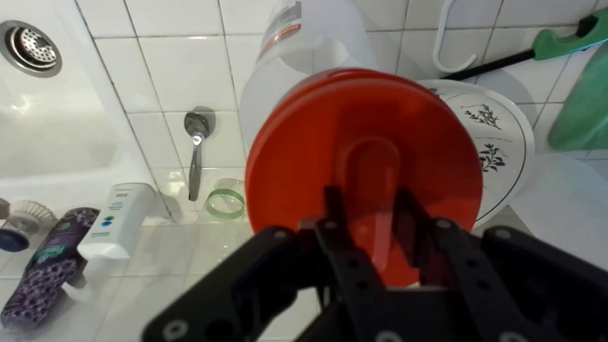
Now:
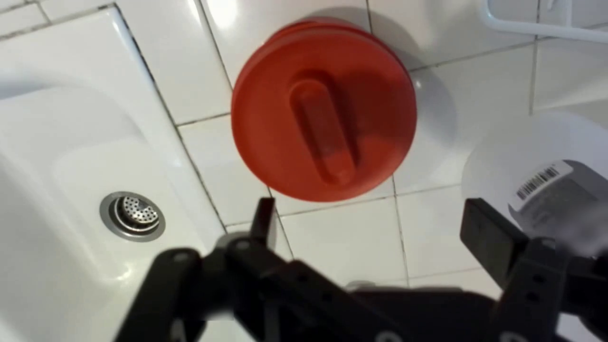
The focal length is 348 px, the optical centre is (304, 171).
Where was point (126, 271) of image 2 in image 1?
[23, 104]
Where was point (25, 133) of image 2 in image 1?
out of view
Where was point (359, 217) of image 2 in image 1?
[199, 48]
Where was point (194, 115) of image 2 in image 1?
out of view
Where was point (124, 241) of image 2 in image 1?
[20, 73]
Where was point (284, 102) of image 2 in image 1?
out of view
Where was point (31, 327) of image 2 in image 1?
out of view
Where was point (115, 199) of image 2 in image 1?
[10, 27]
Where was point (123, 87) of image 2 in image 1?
out of view
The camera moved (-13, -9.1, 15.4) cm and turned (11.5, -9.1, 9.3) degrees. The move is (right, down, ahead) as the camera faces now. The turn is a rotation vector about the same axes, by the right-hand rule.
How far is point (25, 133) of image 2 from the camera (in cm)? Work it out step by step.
Match in image 1: out of view, so can't triangulate
Depth by eye ≈ 52.1 cm
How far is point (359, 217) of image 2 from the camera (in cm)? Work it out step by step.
Match in image 1: (199, 48)
Lens distortion: small
Without the rotation = (199, 48) rotated by (-11.5, 9.1, -9.3) degrees = (249, 138)
Disparity in x = 249 - 359 = -110 px
Pixels from centre = 249 - 304 = -55 px
Depth = (focal length × move right - pixels from centre × move ahead) / disparity = (348 × (-13) - (-55) × 15.4) / (-110) = (-4524 - (-847)) / (-110) = -3677 / (-110) = 33.4 cm
